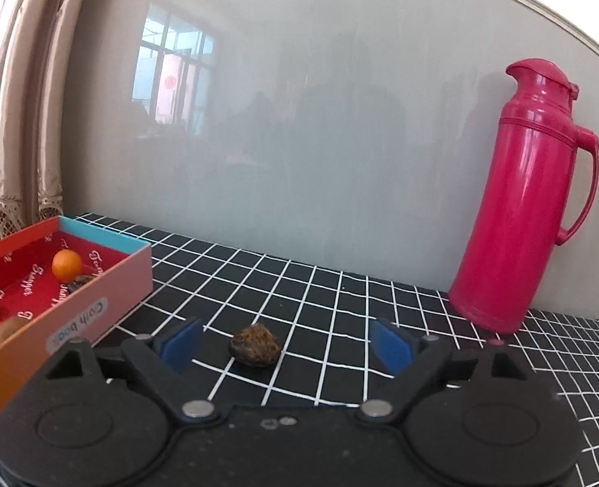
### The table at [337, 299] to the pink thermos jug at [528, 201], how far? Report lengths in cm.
28.8 centimeters

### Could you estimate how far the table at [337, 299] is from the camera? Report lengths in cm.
37.8 centimeters

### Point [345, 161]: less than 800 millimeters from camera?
yes

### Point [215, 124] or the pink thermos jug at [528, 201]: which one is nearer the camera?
the pink thermos jug at [528, 201]

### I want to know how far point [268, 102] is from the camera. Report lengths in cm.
43.0 centimeters

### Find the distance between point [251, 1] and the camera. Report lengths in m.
0.375 meters

